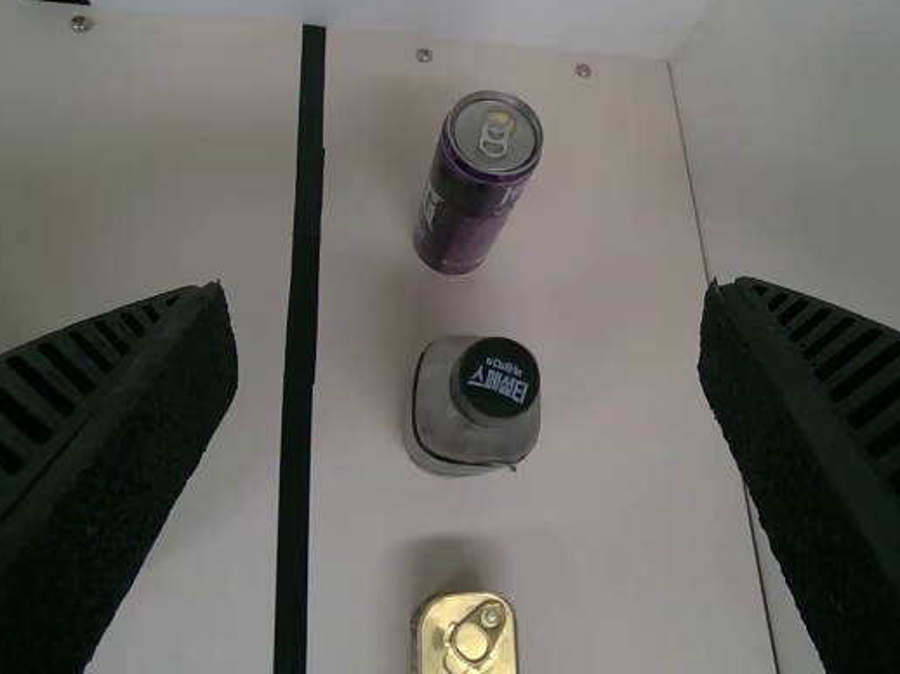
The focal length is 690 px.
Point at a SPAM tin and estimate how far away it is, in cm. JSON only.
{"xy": [466, 634], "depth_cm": 37.2}
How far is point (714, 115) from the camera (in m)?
0.556
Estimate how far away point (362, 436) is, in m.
0.443
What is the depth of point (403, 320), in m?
0.479
